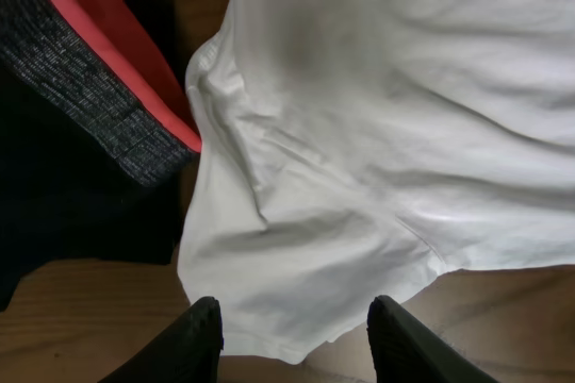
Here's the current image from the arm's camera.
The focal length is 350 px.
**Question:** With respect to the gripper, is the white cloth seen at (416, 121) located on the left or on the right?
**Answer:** right

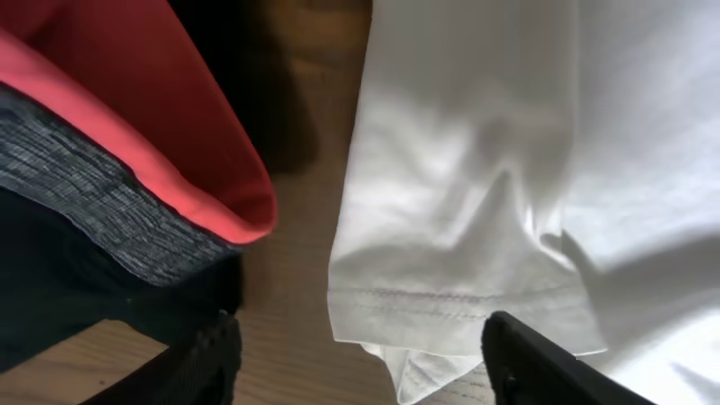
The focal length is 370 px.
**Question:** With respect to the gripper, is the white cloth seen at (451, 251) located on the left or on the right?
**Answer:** right

